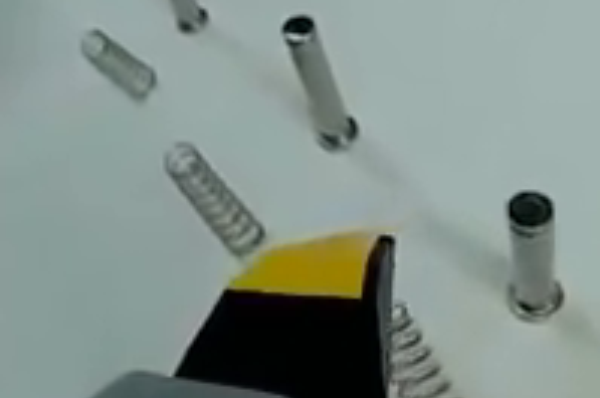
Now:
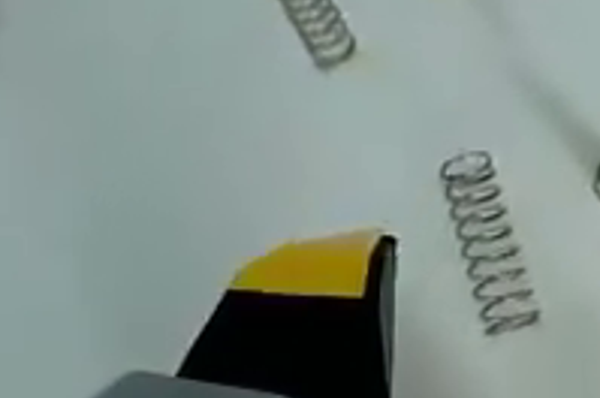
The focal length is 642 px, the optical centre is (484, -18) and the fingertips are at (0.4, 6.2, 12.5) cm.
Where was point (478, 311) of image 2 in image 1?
out of view
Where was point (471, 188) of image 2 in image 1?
[396, 336]
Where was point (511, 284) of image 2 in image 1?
out of view
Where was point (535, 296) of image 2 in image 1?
out of view
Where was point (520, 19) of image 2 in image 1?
[407, 170]
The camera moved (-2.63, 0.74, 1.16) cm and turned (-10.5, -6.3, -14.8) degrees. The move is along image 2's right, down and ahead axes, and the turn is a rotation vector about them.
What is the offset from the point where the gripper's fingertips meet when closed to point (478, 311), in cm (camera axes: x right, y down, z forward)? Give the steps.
Match in image 1: out of view, so can't triangulate
Depth ≈ 15.5 cm
Right of the camera ≈ -0.2 cm
Down from the camera ≈ 8.8 cm
Offset = (right, down, depth) − fingertips = (-0.2, 8.8, 15.5) − (0.4, 6.2, 12.5) = (-0.6, 2.6, 3.0) cm
Would the fingertips close on that exact spot? no
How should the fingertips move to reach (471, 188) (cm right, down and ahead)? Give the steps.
Match in image 1: (396, 336)
Lens distortion: too large to triangulate
Depth ≈ 18.0 cm
Right of the camera ≈ -0.4 cm
Down from the camera ≈ 6.0 cm
Offset = (right, down, depth) − fingertips = (-0.4, 6.0, 18.0) − (0.4, 6.2, 12.5) = (-0.8, -0.2, 5.5) cm
Would the fingertips close on that exact spot? no
